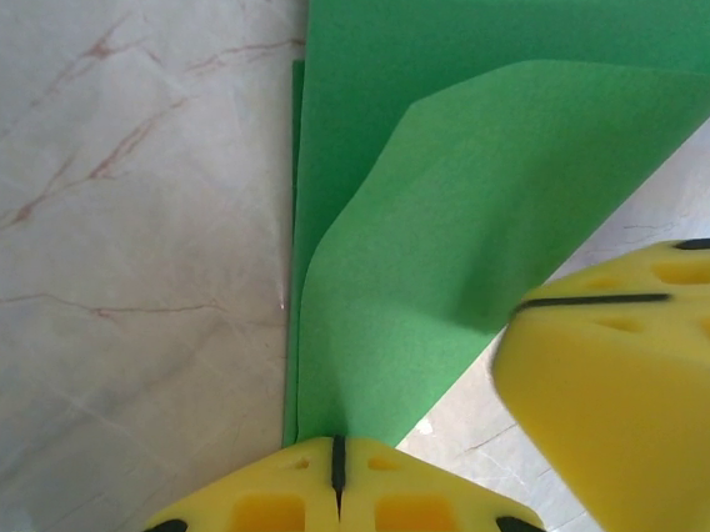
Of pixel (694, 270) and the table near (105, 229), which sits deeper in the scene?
pixel (694, 270)
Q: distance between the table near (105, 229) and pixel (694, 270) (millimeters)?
92
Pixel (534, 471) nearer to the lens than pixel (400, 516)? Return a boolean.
False
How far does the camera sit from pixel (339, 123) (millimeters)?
67
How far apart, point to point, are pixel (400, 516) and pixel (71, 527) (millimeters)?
47
